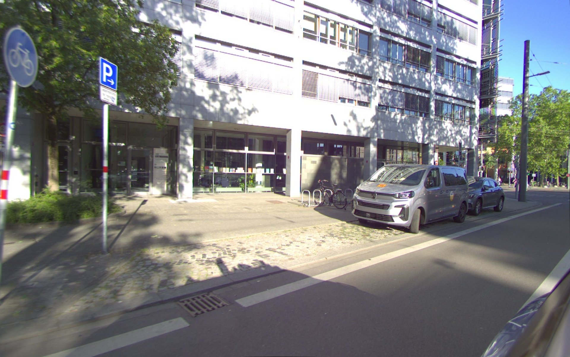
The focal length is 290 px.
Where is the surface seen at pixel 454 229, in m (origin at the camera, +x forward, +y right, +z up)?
(8.61, 5.05, -1.52)

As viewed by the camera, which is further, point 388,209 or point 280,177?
point 280,177

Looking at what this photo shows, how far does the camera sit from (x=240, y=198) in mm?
14248

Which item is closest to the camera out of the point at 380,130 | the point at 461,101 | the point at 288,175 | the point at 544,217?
the point at 544,217

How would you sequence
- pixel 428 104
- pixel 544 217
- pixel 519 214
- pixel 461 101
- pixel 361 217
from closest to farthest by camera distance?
pixel 361 217 → pixel 544 217 → pixel 519 214 → pixel 428 104 → pixel 461 101

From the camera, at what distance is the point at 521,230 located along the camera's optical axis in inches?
333

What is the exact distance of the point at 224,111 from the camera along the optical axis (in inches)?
575

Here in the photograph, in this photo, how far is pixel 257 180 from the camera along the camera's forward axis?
2100 cm

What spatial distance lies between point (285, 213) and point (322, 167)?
11.0 m

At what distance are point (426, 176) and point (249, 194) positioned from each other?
34.3 feet

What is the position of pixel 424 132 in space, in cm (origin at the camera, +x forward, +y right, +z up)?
(2169, 1056, 303)

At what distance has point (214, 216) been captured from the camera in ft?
29.5

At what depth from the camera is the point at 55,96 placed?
8.68 meters

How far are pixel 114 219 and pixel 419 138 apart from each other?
66.1 ft

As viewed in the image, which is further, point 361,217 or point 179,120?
point 179,120

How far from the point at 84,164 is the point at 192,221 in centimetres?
1137

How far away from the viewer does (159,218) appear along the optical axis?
8458 millimetres

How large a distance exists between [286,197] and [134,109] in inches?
322

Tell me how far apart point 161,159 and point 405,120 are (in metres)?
16.2

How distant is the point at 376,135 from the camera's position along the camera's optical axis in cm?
1949

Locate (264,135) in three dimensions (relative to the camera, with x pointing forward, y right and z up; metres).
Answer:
(20.39, -1.12, 2.62)

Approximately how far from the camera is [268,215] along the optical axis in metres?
9.47

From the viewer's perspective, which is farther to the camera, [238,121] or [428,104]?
[428,104]
